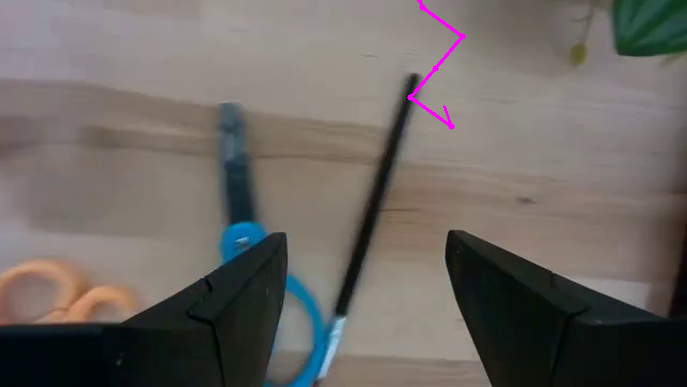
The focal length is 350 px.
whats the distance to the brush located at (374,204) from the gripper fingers 4 centimetres.
